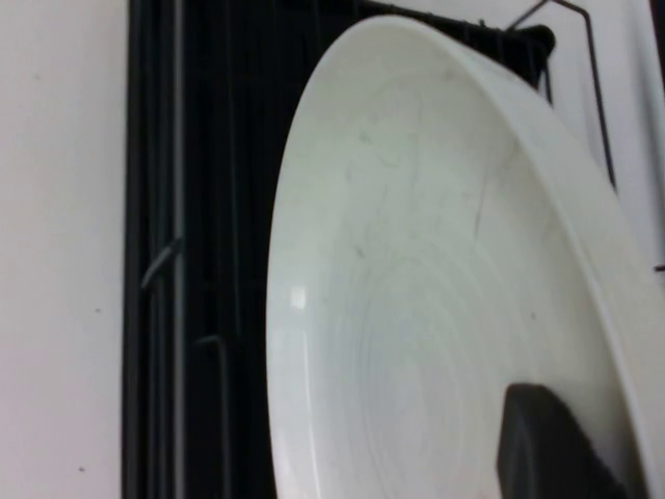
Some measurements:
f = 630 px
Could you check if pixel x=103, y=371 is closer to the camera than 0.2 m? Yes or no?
no
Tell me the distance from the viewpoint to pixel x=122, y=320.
0.340 m from the camera.
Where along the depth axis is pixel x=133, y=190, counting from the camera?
Somewhere near 0.346 m.
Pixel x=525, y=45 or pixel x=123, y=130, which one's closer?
Pixel x=123, y=130 is the nearer one.
